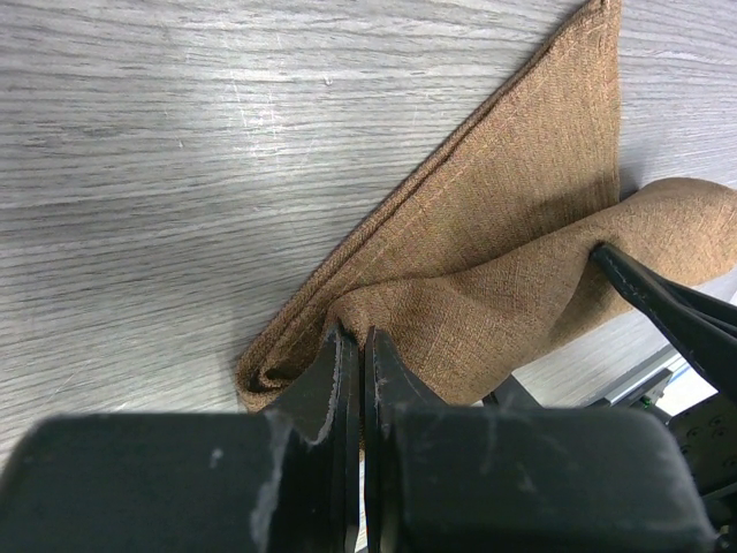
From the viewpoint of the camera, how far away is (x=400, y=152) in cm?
14.4

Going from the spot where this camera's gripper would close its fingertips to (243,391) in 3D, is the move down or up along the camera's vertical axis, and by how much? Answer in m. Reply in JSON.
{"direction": "down", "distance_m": 0.018}

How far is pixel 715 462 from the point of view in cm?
16.2

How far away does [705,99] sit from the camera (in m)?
0.265

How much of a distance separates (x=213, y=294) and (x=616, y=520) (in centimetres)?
11.6

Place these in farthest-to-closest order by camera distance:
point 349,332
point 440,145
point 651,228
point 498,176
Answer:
point 651,228 > point 498,176 > point 440,145 > point 349,332

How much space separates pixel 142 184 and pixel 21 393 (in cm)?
5.9

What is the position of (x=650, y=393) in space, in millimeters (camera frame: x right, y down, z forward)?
(333, 136, 531)

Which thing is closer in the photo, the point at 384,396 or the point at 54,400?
the point at 384,396

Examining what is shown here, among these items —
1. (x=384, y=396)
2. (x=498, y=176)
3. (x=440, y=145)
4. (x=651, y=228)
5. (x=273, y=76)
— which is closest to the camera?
(x=384, y=396)

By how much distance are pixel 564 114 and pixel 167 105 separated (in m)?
0.154

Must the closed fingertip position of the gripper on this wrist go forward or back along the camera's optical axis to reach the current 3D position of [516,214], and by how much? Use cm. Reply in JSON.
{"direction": "forward", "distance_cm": 4.6}

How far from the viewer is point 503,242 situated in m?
0.197

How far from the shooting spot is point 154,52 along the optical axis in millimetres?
93

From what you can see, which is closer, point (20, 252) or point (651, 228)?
point (20, 252)

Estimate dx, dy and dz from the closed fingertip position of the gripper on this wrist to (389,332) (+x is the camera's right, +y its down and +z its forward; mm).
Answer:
(10, 0, 7)

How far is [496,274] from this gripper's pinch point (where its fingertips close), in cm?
6.5

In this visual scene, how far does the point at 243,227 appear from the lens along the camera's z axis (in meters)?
0.124

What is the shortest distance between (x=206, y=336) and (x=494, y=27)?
13.2cm

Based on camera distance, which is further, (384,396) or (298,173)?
(298,173)

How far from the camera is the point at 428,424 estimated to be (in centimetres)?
3.3

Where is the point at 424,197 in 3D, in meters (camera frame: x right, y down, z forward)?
(0.019, -0.028, 0.158)

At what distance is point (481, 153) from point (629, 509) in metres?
0.152

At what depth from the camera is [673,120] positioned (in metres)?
0.252

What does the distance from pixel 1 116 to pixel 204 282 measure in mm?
56

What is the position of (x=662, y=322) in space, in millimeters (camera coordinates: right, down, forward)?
(105, 15, 161)

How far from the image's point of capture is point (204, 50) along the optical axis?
98mm
